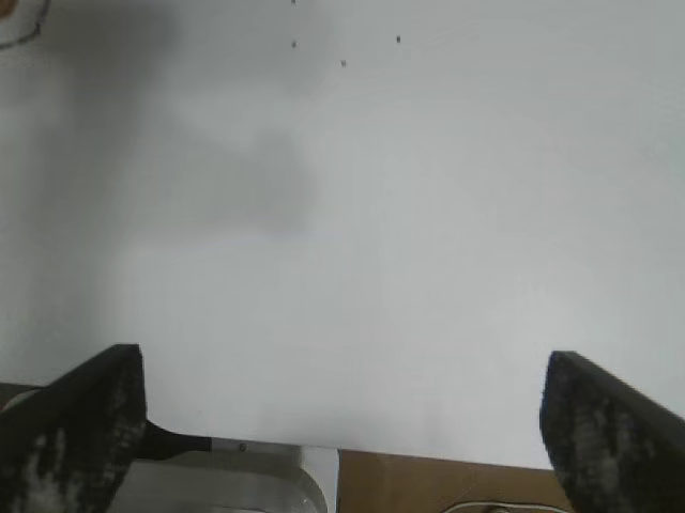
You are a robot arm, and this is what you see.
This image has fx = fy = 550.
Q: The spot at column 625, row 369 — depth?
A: 13.4 inches.
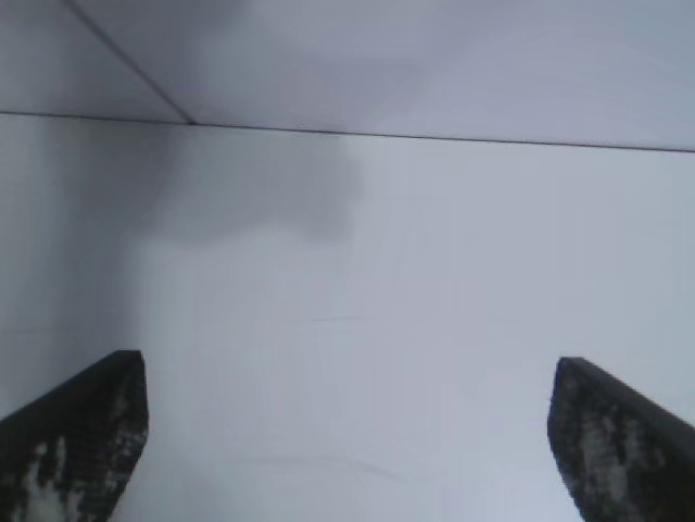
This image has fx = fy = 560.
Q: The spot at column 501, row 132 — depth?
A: 12.0 inches.
